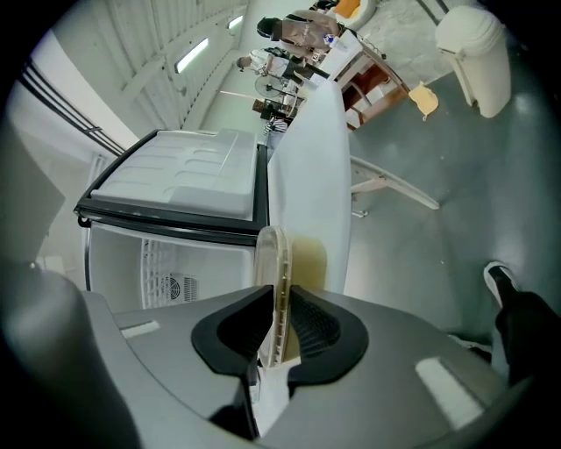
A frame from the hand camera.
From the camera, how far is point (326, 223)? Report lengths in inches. It's roughly 5.6 in from the lens.
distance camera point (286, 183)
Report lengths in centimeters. Roughly 28.0 cm.
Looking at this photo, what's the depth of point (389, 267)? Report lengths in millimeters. Estimated at 432 mm.
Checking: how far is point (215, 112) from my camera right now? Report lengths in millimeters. Its depth is about 2679 mm.
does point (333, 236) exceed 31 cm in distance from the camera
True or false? false
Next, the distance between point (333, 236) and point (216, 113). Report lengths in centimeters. Just about 422.4 cm.
